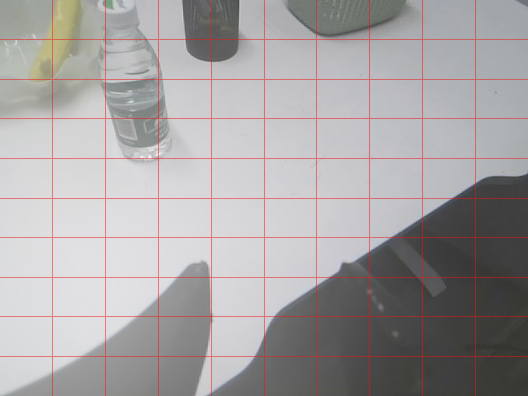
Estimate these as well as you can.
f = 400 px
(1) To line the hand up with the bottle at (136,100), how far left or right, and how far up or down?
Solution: 12.7 cm left / 1.0 cm up
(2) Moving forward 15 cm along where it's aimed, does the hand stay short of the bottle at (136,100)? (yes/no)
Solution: yes
